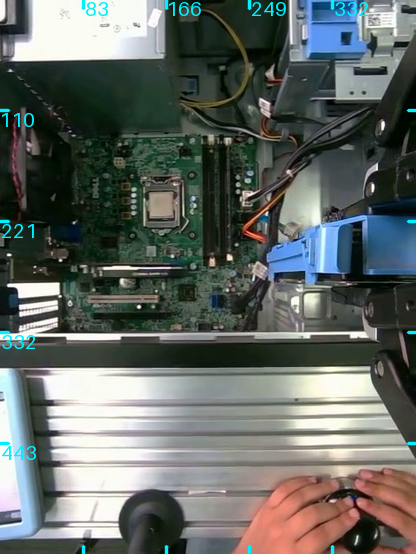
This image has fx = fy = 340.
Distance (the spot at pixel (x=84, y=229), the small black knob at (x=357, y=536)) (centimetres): 48.6
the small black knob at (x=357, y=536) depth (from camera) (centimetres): 38.9
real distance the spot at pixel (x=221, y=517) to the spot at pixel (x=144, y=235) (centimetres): 37.9
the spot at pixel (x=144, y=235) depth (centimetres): 42.7
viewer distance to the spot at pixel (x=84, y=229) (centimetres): 42.8
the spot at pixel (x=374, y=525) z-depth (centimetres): 38.8
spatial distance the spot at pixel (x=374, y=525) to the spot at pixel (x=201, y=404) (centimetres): 23.9
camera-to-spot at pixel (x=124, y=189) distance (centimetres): 42.0
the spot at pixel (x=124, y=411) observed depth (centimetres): 44.4
